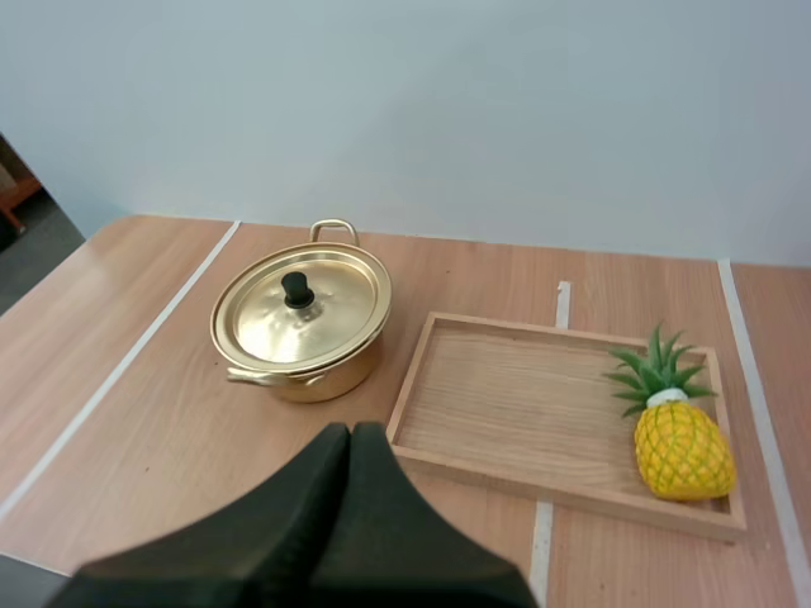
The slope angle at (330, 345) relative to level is 4 degrees.
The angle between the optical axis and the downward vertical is 46 degrees.
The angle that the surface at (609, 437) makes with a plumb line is 89 degrees.
